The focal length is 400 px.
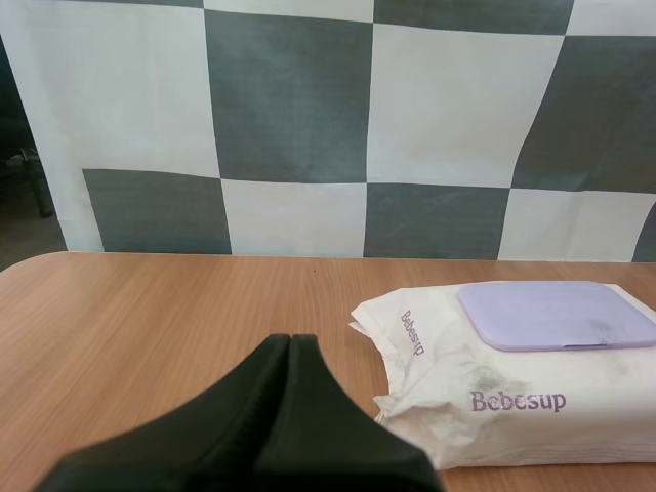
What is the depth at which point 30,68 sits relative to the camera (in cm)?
37.5

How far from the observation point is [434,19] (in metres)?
0.328

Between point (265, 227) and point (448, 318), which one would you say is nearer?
point (448, 318)

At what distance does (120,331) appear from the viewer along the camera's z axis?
34.1 centimetres

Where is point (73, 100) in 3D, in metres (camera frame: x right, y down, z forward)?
(-0.258, -0.142, 0.389)

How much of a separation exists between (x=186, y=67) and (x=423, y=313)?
1.007 feet

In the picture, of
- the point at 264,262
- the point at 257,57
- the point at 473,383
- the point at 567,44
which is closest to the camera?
the point at 473,383

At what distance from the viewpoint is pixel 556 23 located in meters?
0.312

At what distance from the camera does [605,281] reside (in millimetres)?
418

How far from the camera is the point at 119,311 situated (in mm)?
367

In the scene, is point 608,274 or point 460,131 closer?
point 460,131

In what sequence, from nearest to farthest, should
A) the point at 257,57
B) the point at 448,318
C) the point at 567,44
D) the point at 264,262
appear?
the point at 448,318 → the point at 567,44 → the point at 257,57 → the point at 264,262

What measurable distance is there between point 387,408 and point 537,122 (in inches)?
11.82

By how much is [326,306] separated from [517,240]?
232mm

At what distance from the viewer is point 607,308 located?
10.06 inches

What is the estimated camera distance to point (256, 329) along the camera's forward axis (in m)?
0.346

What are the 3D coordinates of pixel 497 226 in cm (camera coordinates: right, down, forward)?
(17.9, -2.1, 44.0)

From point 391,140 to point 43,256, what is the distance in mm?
410

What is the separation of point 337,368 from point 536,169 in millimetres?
286

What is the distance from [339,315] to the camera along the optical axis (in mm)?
365

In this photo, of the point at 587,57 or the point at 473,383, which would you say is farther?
the point at 587,57

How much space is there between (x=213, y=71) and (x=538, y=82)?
0.957ft

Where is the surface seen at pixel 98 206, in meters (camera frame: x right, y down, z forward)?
(-0.267, -0.044, 0.447)
